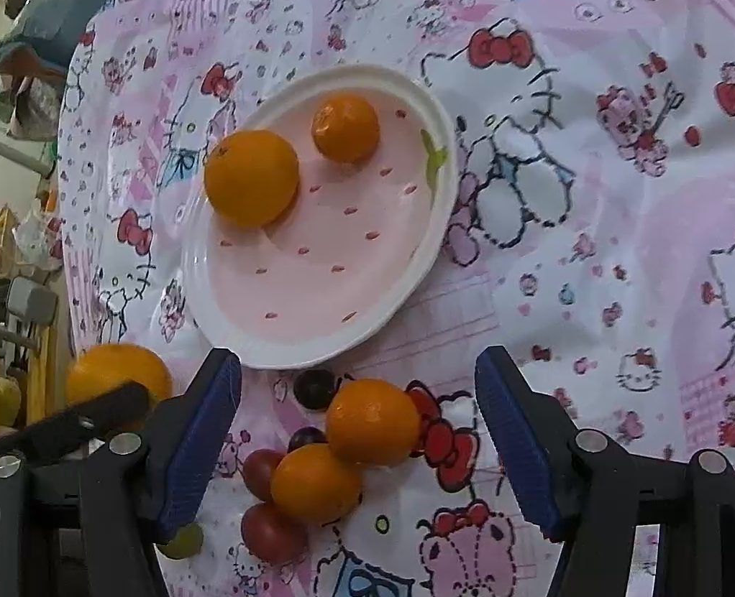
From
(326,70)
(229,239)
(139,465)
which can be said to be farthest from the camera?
(229,239)

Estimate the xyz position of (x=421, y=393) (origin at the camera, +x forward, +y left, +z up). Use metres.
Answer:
(0.208, -0.026, -0.046)

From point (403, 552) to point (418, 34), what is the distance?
0.983ft

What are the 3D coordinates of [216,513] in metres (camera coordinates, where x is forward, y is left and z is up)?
(0.252, 0.095, -0.141)

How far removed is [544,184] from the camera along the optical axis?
191mm

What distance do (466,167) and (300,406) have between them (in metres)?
0.16

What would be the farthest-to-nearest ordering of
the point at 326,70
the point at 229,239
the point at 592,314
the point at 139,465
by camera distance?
the point at 229,239 > the point at 326,70 > the point at 592,314 > the point at 139,465

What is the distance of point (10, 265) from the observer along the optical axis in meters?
1.57

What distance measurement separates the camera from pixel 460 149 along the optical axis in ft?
0.74

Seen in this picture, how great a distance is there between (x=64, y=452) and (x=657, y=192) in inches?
11.08

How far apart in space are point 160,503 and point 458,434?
0.485 feet

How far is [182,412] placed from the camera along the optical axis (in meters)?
0.09

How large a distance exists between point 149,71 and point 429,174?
1.298 feet

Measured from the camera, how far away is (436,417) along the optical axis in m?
0.20

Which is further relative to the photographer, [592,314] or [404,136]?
[404,136]

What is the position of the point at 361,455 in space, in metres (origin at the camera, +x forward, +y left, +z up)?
(0.190, 0.002, -0.070)

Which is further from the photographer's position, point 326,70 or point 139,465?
point 326,70

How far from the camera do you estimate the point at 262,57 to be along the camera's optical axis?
1.068ft

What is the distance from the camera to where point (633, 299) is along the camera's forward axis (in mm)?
161

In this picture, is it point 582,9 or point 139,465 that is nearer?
point 139,465

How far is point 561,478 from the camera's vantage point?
0.07 meters

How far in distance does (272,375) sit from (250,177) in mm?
121

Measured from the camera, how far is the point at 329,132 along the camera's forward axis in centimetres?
24.5
